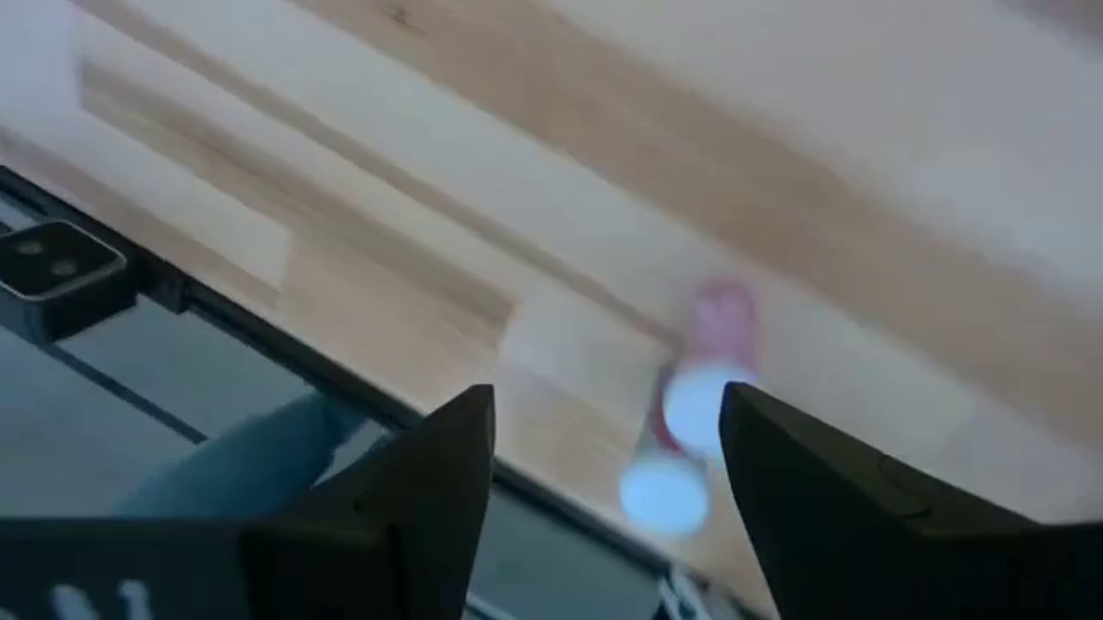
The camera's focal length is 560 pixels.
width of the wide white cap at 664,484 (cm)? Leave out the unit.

2.5

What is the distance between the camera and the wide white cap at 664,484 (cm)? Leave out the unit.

16.0

